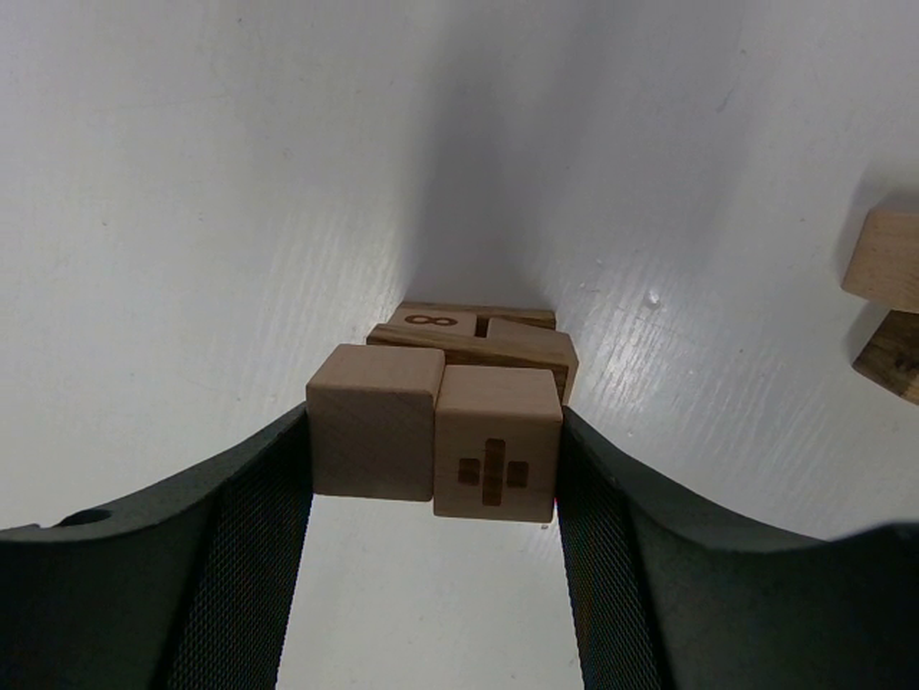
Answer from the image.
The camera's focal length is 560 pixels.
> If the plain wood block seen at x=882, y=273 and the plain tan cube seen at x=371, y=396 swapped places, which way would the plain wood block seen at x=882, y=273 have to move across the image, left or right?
left
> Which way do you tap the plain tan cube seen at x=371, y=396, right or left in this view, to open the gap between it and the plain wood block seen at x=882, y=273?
left
